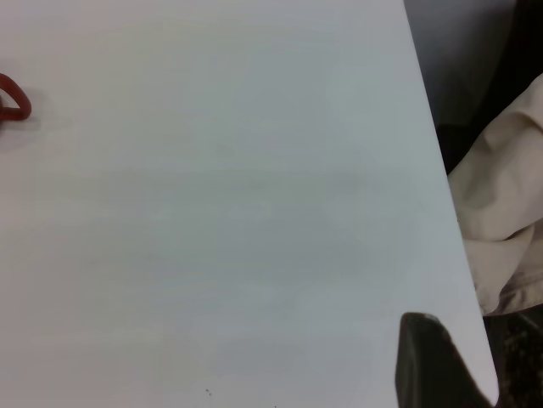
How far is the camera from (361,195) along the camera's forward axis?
0.55 meters

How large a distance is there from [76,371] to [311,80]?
0.40 metres

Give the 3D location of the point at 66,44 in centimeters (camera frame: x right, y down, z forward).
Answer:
(-23.9, -19.5, 62.2)

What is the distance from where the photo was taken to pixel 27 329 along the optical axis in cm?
46.1

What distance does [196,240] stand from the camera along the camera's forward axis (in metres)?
0.51

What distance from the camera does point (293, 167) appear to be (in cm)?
55.7

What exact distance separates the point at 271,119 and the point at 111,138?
17.6 cm

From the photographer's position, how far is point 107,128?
1.861 ft

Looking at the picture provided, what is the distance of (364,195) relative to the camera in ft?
1.79

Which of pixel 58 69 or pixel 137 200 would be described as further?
pixel 58 69

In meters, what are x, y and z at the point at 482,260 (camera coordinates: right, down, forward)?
(0.325, 0.079, 0.786)

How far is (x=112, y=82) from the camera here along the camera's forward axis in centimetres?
59.8

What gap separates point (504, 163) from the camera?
816 millimetres

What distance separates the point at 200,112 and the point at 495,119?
53.4cm

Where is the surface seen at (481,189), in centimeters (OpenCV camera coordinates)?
(34.5, -3.1, 83.7)

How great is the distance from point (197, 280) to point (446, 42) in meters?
0.84

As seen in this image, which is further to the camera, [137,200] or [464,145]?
[464,145]

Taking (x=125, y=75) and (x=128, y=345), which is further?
(x=125, y=75)

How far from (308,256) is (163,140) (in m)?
0.20

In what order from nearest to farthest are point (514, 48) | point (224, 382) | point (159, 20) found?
point (224, 382) < point (159, 20) < point (514, 48)

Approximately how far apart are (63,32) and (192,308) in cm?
38.5

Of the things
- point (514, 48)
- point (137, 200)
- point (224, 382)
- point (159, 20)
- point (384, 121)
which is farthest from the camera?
point (514, 48)

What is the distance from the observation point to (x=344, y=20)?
668mm
